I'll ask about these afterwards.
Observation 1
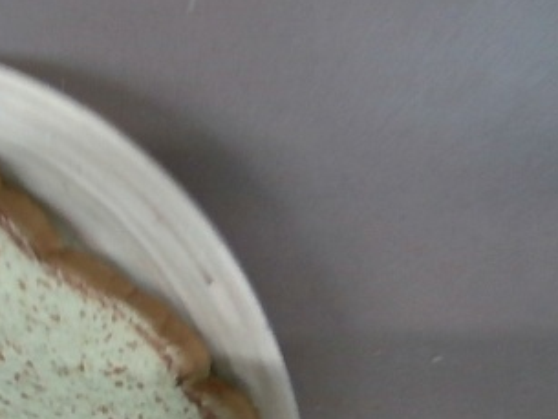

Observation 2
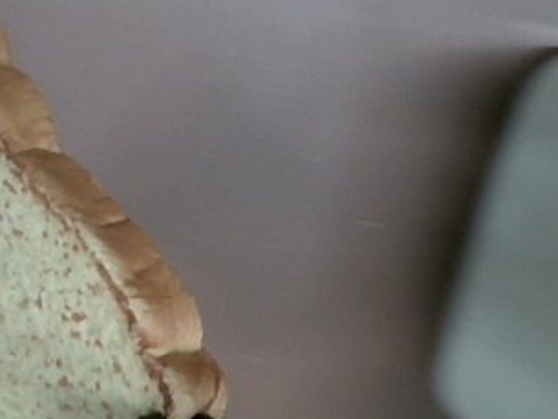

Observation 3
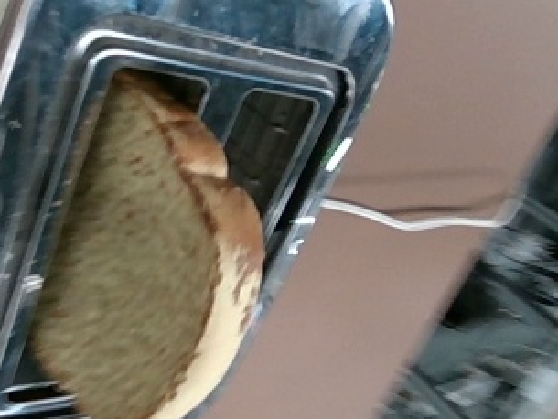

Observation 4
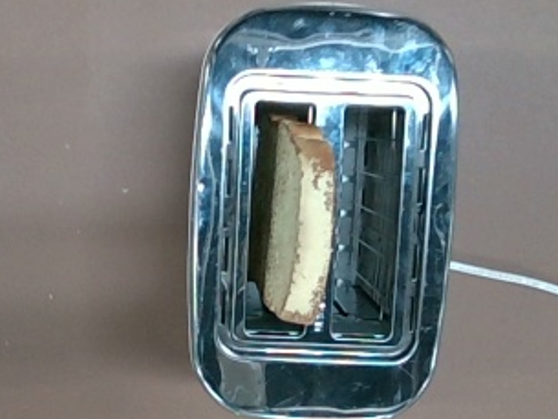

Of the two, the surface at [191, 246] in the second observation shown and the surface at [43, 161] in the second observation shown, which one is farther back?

The surface at [191, 246] in the second observation shown

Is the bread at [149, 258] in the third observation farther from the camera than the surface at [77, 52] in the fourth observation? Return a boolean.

False

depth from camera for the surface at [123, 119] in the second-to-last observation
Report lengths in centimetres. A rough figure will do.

Approximately 21 cm

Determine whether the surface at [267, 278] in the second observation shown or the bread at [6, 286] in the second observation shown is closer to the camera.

The bread at [6, 286] in the second observation shown

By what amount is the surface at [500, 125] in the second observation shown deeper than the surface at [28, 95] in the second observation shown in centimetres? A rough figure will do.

Approximately 27 cm

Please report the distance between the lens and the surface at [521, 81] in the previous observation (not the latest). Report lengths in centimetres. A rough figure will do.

Approximately 68 cm

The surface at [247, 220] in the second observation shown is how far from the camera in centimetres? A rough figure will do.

Approximately 40 cm

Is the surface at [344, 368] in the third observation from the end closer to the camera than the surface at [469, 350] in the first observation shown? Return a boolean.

False

